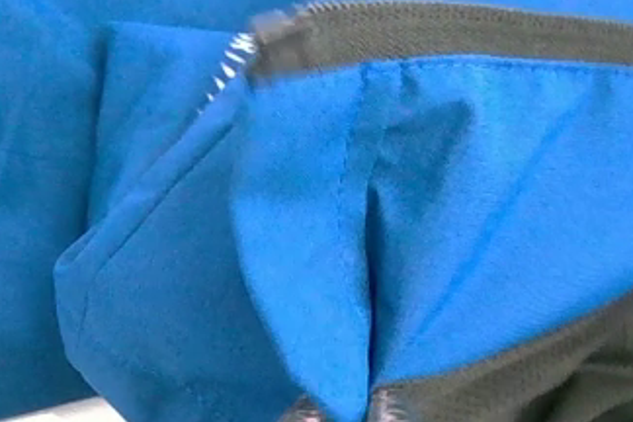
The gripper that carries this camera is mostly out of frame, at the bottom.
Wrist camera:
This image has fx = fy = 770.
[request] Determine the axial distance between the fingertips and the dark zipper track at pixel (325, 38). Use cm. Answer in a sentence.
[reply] Counting only the direction the gripper points, the dark zipper track at pixel (325, 38) is ahead of the jaw tips by 1.8 centimetres.
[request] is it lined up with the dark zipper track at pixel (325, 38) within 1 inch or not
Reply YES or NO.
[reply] NO
